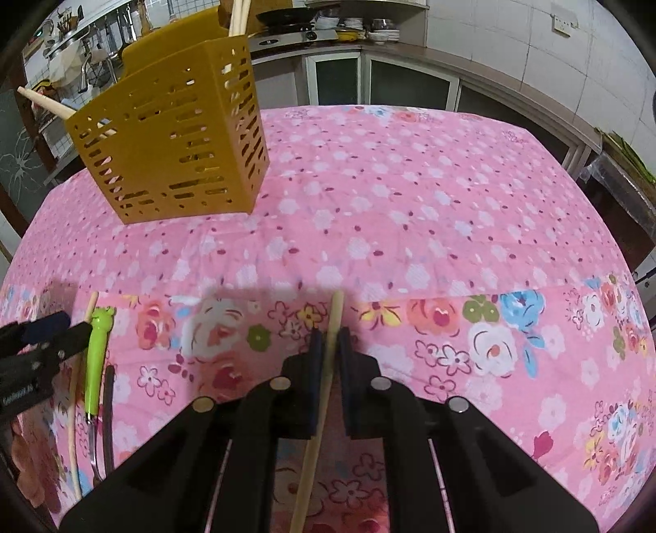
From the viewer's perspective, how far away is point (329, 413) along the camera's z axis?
0.351 feet

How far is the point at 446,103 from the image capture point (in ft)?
2.45

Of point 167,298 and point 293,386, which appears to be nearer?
point 293,386

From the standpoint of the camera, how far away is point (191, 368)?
118mm

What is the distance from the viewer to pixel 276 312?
13.7cm

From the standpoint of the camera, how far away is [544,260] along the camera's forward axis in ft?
0.49

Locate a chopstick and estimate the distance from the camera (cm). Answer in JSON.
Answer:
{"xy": [333, 324], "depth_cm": 12.9}

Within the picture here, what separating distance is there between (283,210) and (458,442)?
0.565 ft

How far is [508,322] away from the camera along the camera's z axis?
12.4cm

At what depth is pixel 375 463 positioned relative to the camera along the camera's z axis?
0.09 m

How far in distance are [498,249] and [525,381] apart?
97mm

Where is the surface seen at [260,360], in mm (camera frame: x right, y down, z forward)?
(-35, 47, 122)

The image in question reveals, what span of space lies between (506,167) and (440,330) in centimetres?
22.7

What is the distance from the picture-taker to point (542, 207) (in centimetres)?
18.3

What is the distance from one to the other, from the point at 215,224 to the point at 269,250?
0.180ft

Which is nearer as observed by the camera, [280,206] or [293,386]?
[293,386]

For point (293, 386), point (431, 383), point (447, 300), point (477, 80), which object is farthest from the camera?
point (477, 80)

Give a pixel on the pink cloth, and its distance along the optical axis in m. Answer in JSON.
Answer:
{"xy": [410, 185], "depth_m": 0.193}

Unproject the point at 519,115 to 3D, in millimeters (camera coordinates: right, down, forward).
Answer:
(634, -510, 536)
